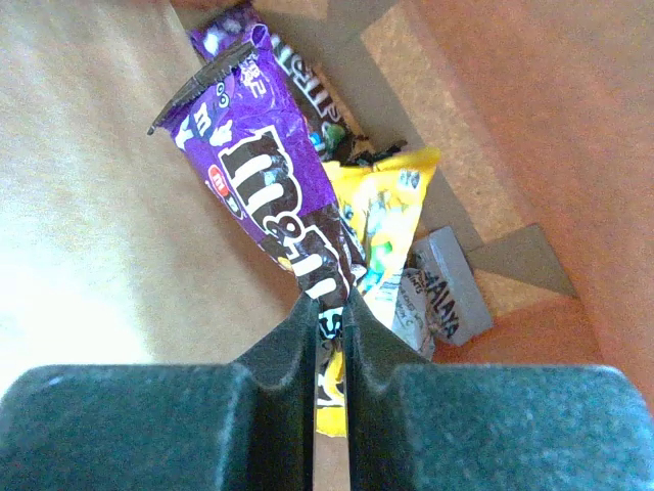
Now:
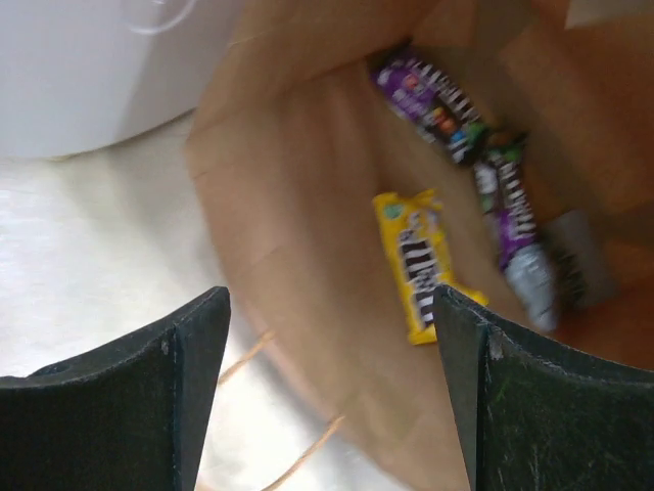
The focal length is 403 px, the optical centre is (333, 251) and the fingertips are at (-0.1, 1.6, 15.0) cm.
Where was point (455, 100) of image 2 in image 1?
[311, 91]
